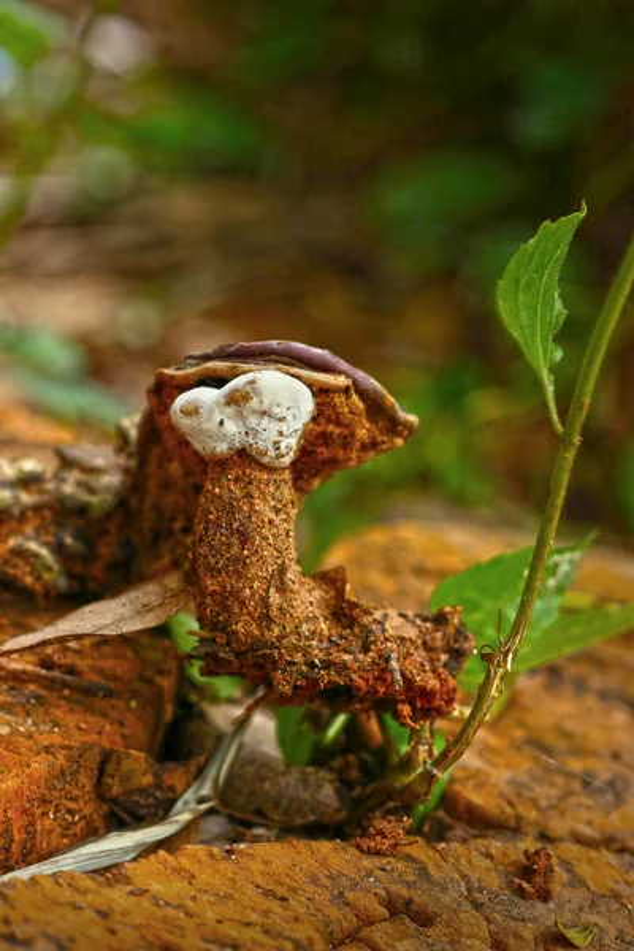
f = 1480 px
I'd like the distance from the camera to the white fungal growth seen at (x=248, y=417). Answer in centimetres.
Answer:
about 30.7 cm
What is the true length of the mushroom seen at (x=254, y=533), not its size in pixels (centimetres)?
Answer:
about 8.2 cm
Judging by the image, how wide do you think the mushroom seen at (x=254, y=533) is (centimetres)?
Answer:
about 5.8 cm
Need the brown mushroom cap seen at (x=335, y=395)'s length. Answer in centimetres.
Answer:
about 5.7 cm
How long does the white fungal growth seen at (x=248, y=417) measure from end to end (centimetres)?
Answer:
about 2.9 cm
